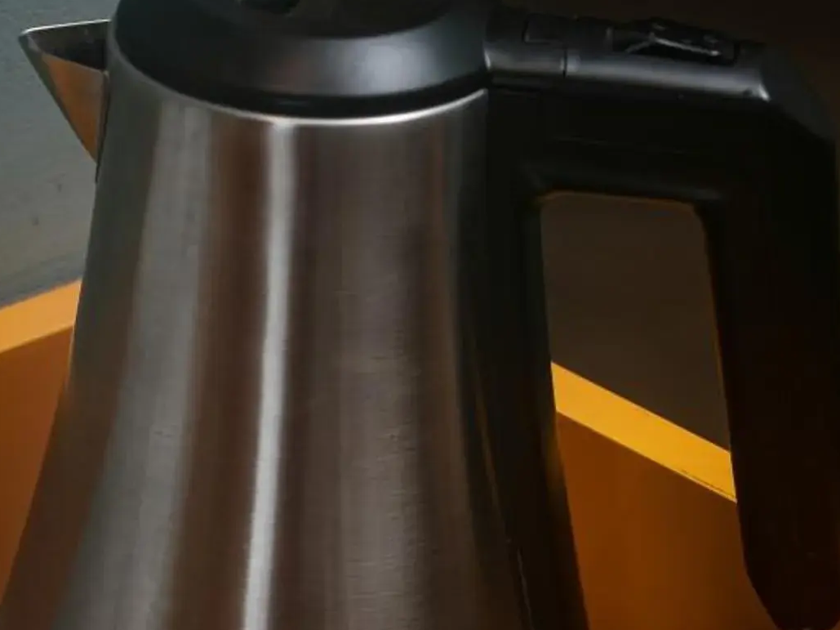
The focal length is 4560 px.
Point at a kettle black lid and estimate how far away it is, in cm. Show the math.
Position in the image: (306, 22)
Edge pixels: (115, 17), (487, 32)
Size in pixels = √((487 - 115)² + (32 - 17)²) = 372 px
Physical size ≈ 7.8 cm
Distance from the camera = focal length · physical size / size in pixels = 4560 · 7.8 / 372 = 95.6 cm
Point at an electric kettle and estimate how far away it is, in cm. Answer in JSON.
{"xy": [377, 407], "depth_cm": 97.0}
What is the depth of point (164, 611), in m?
0.994
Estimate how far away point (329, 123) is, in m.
0.941
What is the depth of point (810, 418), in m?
0.982
